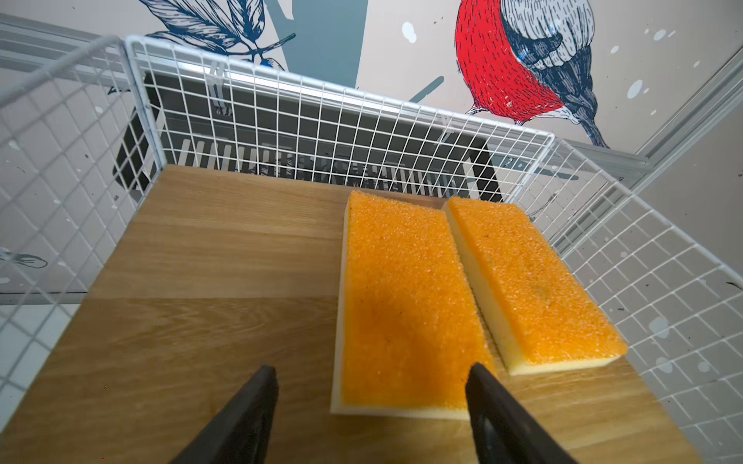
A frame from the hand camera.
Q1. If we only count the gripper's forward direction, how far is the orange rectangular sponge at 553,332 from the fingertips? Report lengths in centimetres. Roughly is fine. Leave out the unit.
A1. 4

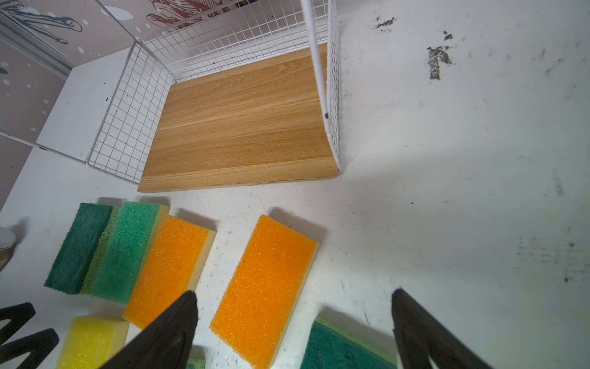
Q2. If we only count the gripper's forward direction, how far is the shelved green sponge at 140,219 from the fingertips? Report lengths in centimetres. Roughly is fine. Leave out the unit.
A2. 17

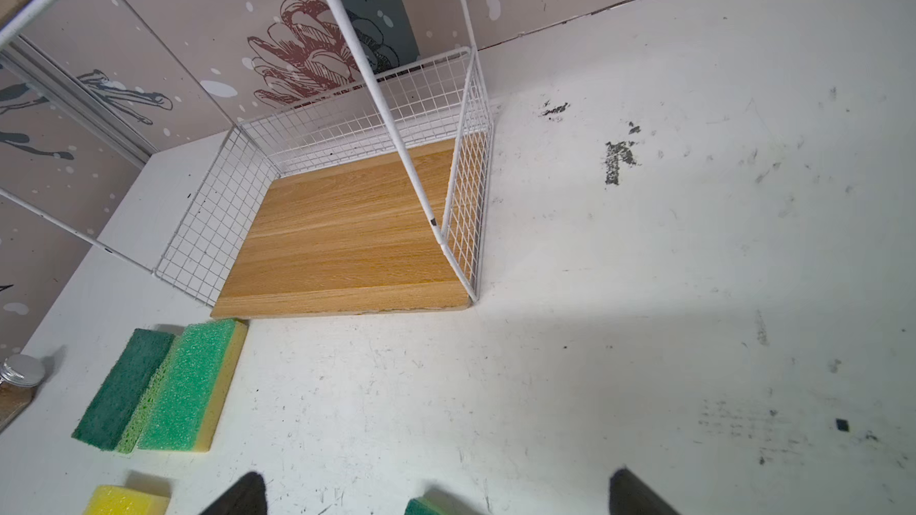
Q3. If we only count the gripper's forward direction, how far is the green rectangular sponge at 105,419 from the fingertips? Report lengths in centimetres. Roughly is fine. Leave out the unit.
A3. 20

